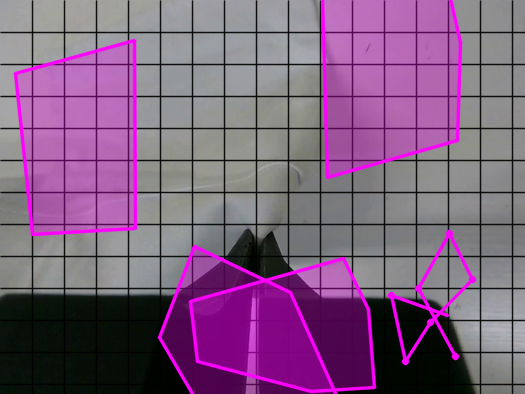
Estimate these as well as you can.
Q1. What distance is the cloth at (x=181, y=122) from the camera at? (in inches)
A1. 13.3

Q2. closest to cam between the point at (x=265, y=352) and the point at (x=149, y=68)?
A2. point at (x=265, y=352)

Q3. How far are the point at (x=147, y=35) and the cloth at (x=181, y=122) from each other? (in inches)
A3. 4.0

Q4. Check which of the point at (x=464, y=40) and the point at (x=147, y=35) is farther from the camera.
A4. point at (x=147, y=35)

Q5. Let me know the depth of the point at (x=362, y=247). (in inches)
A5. 11.3

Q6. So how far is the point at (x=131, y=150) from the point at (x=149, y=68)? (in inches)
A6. 3.5

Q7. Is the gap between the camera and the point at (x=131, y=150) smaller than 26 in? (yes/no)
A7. Yes

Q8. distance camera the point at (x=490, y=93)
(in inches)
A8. 10.0

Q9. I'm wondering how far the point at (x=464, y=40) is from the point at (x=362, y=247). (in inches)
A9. 7.4

